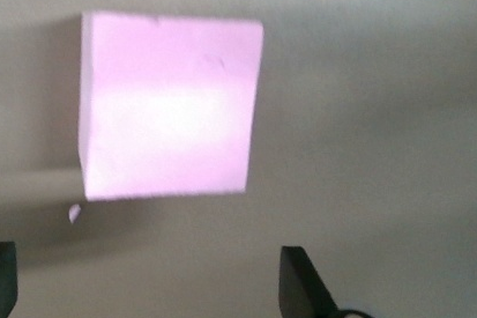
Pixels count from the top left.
**Question:** How far are the tips of the gripper jaws from the pink block at x=170, y=105?
**Answer:** 6.3 cm.

